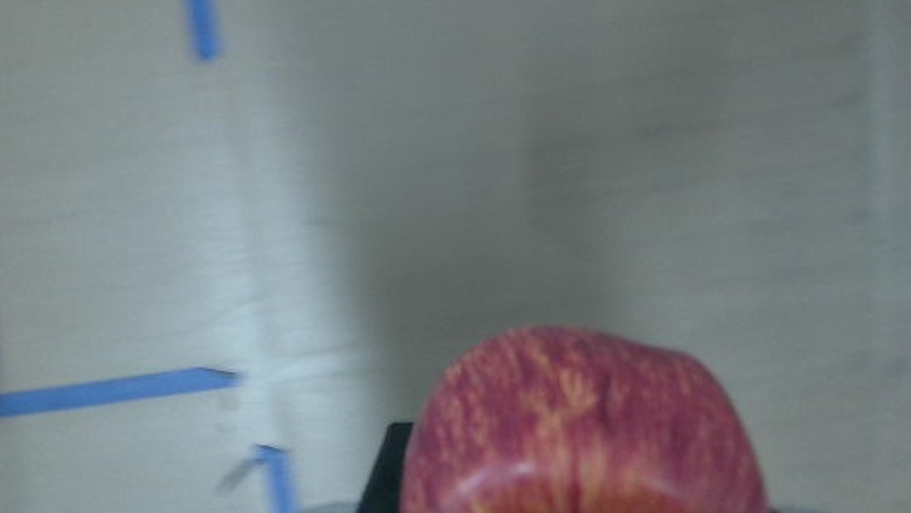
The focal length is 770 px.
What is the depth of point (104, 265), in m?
0.253
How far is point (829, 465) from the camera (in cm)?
26.6
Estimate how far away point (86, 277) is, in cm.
25.4
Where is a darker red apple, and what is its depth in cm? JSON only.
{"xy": [582, 474], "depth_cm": 10.3}
